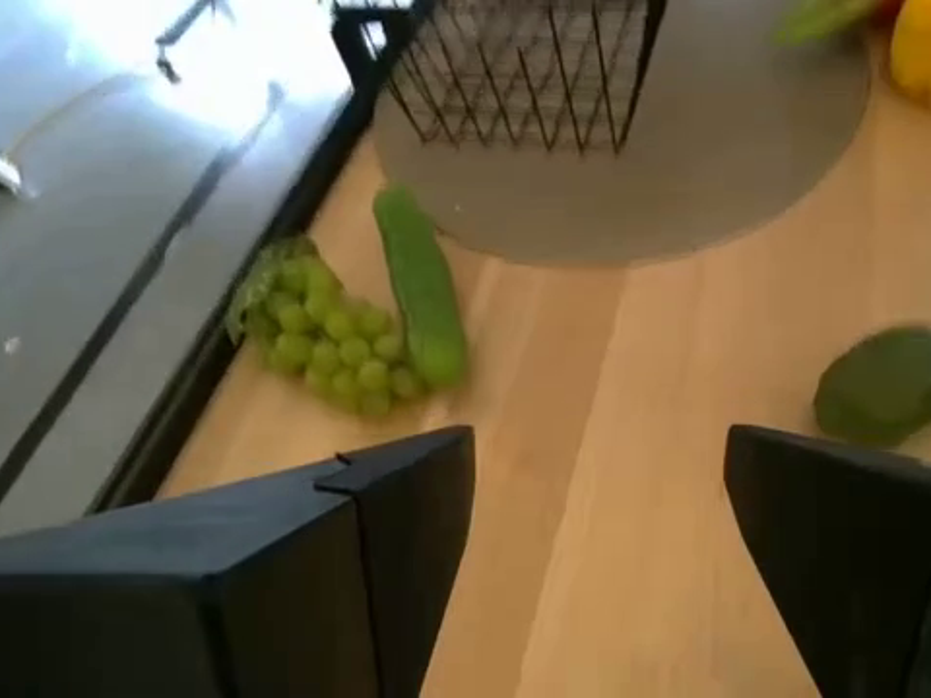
For it to be horizontally centred in the picture, the small dark green avocado would have to travel to the left.
In the photo, the small dark green avocado appears, relative to the cucumber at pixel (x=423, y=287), more to the right.
